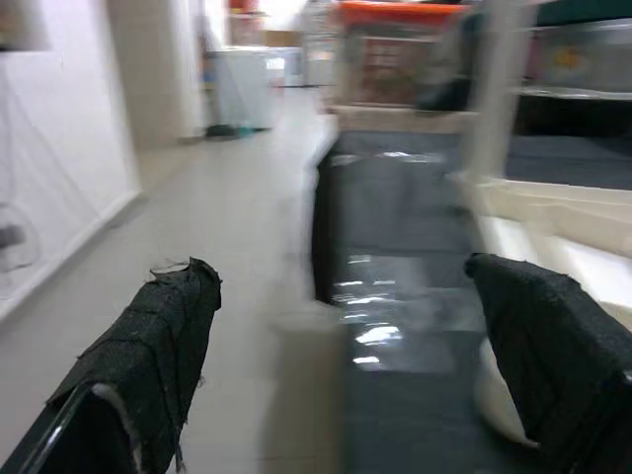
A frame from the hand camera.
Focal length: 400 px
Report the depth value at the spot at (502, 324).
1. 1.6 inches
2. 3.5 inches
2. 3.5 inches
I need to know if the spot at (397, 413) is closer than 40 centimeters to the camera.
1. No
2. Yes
2. Yes
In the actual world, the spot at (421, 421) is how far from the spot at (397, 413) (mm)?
13 millimeters.
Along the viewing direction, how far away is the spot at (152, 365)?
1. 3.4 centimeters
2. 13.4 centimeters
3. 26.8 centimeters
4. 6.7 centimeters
4. 6.7 centimeters
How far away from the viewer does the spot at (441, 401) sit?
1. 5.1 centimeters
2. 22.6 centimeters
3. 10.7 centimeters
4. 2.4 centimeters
2. 22.6 centimeters
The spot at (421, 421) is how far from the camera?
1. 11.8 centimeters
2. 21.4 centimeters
2. 21.4 centimeters
